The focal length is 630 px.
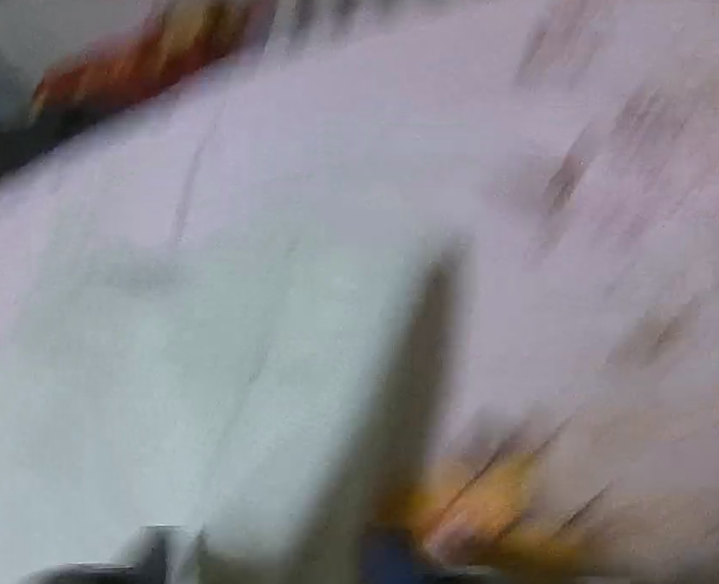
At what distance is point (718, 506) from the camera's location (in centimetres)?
15.3

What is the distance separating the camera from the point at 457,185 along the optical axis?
0.285 m

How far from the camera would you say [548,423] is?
192 millimetres

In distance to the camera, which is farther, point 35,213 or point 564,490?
point 35,213

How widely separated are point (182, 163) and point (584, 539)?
1.083 ft

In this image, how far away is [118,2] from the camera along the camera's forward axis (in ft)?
5.446

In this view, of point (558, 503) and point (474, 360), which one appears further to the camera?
point (474, 360)

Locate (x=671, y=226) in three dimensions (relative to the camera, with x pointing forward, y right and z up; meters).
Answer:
(0.225, 0.121, 0.029)

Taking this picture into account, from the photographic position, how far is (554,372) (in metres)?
0.204

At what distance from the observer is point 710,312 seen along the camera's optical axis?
195mm

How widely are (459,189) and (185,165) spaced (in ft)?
0.633

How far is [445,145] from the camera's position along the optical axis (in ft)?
1.010

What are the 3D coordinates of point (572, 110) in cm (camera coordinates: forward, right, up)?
(29.2, 10.5, 9.1)

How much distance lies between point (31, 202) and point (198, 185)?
0.652 feet

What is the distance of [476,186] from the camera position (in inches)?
11.02

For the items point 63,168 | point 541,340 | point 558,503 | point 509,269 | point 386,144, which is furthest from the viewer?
point 63,168

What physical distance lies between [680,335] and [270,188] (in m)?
0.220

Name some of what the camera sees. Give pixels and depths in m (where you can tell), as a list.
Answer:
- yellow printed flower [490, 497]: 0.183 m
- cloth [209, 380]
